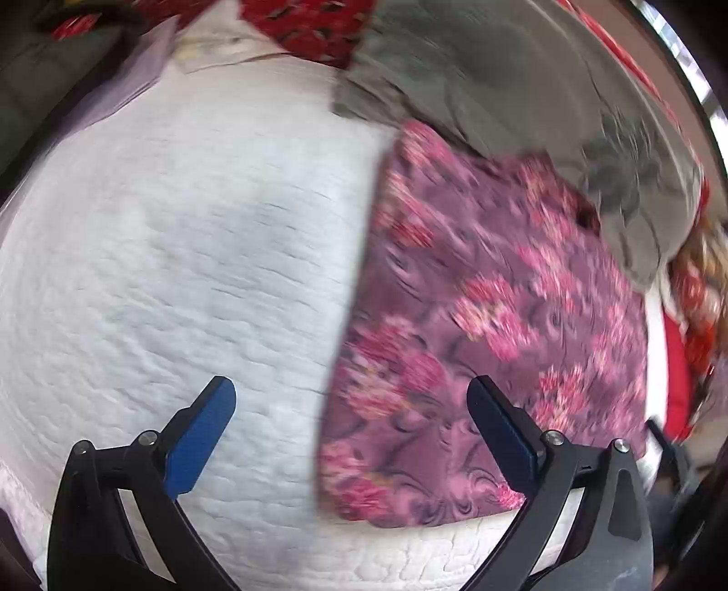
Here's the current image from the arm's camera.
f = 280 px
Find the grey pillow. Give the pixel, then the depth in cm.
column 523, row 91, 19.3 cm
Work out how far the spot at column 551, row 229 is from the spot at column 179, row 345. (Unit: cm) Leave out the unit.
31.8
What depth does the camera see the white quilt located at column 182, row 273 at, in cm? Leave out the unit.
13.3
Where in the image can you see the floral garment?
column 492, row 328
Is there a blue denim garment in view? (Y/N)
N.
Please report the distance between the lens and the spot at column 318, row 458. (Unit: cm) Leave out the unit.
11.7
